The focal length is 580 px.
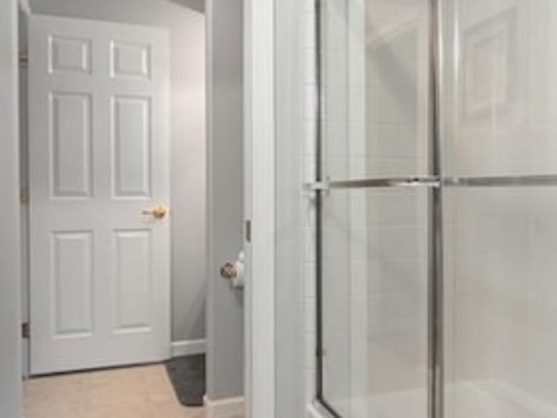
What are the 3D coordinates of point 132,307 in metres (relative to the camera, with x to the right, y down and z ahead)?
(-0.79, 0.54, 3.37)

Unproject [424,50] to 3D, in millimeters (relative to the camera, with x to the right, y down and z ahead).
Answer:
(369, -395, 1397)

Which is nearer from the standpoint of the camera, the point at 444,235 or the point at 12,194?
the point at 444,235

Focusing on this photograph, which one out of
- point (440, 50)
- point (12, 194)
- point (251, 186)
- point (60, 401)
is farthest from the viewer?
point (60, 401)

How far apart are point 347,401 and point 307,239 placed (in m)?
0.49

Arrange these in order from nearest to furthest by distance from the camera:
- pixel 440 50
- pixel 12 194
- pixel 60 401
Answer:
pixel 440 50 → pixel 12 194 → pixel 60 401

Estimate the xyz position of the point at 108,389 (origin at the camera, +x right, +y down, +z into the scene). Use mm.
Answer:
(-819, 885, 3013)

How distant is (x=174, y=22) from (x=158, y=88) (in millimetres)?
402

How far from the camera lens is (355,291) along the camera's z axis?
5.93ft

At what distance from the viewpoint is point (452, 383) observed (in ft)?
4.83

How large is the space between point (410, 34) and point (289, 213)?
0.63 m

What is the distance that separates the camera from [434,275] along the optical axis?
1.41m

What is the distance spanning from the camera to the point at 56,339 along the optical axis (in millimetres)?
3229

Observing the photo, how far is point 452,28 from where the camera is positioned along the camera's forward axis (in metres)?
1.35

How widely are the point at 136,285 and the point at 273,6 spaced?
211cm

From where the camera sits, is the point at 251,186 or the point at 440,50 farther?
the point at 251,186

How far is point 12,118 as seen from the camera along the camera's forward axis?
2.37 m

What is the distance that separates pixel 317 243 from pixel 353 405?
18.9 inches

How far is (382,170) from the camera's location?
62.9 inches

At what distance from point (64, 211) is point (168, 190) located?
56 cm

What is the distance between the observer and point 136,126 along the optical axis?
132 inches

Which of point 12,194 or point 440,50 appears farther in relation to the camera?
point 12,194

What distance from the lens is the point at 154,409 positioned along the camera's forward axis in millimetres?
2732
